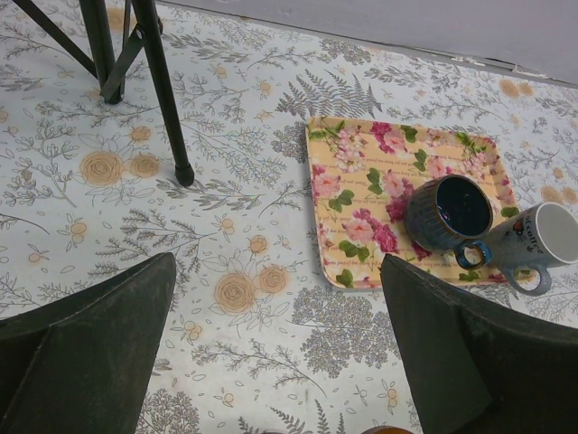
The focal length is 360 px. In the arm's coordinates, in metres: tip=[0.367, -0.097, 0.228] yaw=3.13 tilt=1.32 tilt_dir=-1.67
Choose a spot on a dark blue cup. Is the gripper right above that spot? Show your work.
Dark blue cup: pixel (448, 230)
Spot straight below the gripper: (214, 328)
Error right in the picture ≈ 0.222 m
Error up in the picture ≈ 0.097 m
Picture right, in the arm's axes = (cos(yaw), sin(yaw)) = (cos(3.13), sin(3.13)) = (-1.000, 0.012)
Picture up, in the arm's axes = (-sin(yaw), cos(yaw)) = (-0.012, -1.000)
Move = error right × picture right + error up × picture up = 0.222 × (-1.000, 0.012) + 0.097 × (-0.012, -1.000) = (-0.223, -0.094) m
Target = tip + move = (0.367, -0.097) + (-0.223, -0.094) = (0.144, -0.191) m
Length of the move = √((-0.223)² + (-0.094)²) = 0.242 m
Lined up (within 0.02 m)? 0.242 ≥ 0.02, so no
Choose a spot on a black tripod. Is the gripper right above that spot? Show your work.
Black tripod: pixel (111, 88)
Spot straight below the gripper: (214, 328)
Error right in the picture ≈ -0.120 m
Error up in the picture ≈ 0.205 m
Picture right, in the arm's axes = (cos(yaw), sin(yaw)) = (cos(3.13), sin(3.13)) = (-1.000, 0.012)
Picture up, in the arm's axes = (-sin(yaw), cos(yaw)) = (-0.012, -1.000)
Move = error right × picture right + error up × picture up = -0.120 × (-1.000, 0.012) + 0.205 × (-0.012, -1.000) = (0.118, -0.206) m
Target = tip + move = (0.367, -0.097) + (0.118, -0.206) = (0.485, -0.303) m
Length of the move = √(0.118² + (-0.206)²) = 0.237 m
Lined up (within 0.02 m)? 0.237 ≥ 0.02, so no
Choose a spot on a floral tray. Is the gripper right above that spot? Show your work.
Floral tray: pixel (368, 165)
Spot straight below the gripper: (214, 328)
Error right in the picture ≈ 0.173 m
Error up in the picture ≈ 0.202 m
Picture right, in the arm's axes = (cos(yaw), sin(yaw)) = (cos(3.13), sin(3.13)) = (-1.000, 0.012)
Picture up, in the arm's axes = (-sin(yaw), cos(yaw)) = (-0.012, -1.000)
Move = error right × picture right + error up × picture up = 0.173 × (-1.000, 0.012) + 0.202 × (-0.012, -1.000) = (-0.175, -0.200) m
Target = tip + move = (0.367, -0.097) + (-0.175, -0.200) = (0.192, -0.297) m
Length of the move = √((-0.175)² + (-0.200)²) = 0.266 m
Lined up (within 0.02 m)? 0.266 ≥ 0.02, so no
